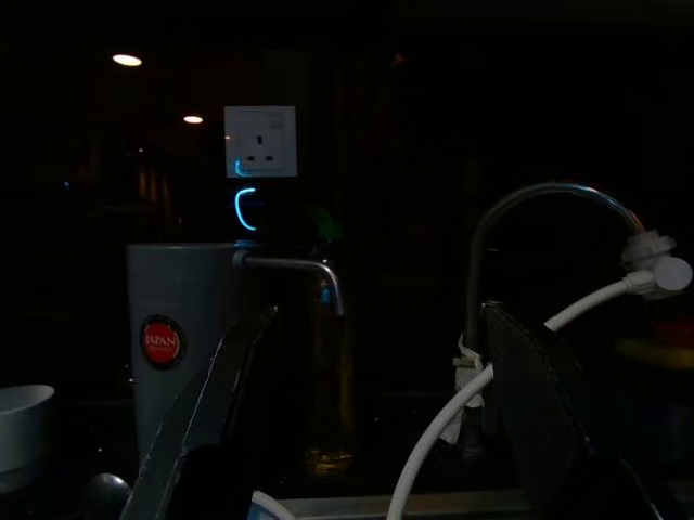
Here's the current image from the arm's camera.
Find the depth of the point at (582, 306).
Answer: roughly 38.0 cm
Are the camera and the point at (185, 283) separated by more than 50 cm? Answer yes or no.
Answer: no
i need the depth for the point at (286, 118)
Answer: roughly 50.2 cm
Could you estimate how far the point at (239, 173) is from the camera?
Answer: roughly 50.2 cm
